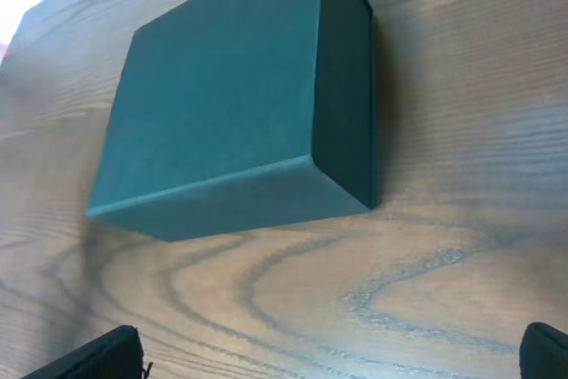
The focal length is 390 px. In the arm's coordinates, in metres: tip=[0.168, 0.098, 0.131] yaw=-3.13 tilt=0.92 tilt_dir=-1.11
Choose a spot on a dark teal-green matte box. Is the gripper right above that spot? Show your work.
Dark teal-green matte box: pixel (237, 154)
Where the gripper would land: (458, 361)
Error right in the image ≈ -0.093 m
Error up in the image ≈ 0.110 m
Image right, in the arm's axes = (cos(yaw), sin(yaw)) = (cos(-3.13), sin(-3.13)) = (-1.000, -0.012)
Image up, in the arm's axes = (-sin(yaw), cos(yaw)) = (0.012, -1.000)
Move = error right · image right + error up · image up = -0.093 · (-1.000, -0.012) + 0.110 · (0.012, -1.000) = (0.094, -0.109) m
New position = tip + move = (0.168, 0.098) + (0.094, -0.109) = (0.262, -0.011) m
Distance to move = √(0.094² + (-0.109)²) = 0.144 m
Lined up (within 0.02 m)? 0.144 ≥ 0.02, so no
